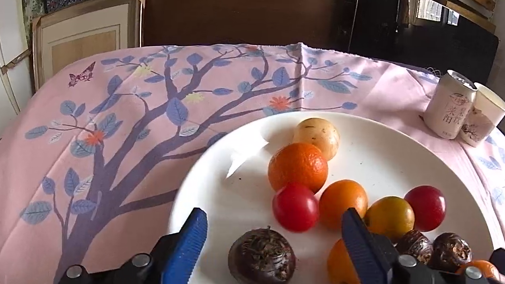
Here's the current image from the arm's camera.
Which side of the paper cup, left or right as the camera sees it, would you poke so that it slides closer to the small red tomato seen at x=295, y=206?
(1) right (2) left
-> 1
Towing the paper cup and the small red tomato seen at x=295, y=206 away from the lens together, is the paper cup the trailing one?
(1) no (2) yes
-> 1
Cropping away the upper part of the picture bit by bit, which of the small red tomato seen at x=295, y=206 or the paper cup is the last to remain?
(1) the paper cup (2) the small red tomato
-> 2
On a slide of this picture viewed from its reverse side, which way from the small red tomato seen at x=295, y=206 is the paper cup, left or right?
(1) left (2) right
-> 1
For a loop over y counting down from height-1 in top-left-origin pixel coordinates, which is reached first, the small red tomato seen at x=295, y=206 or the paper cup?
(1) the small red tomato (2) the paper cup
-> 1
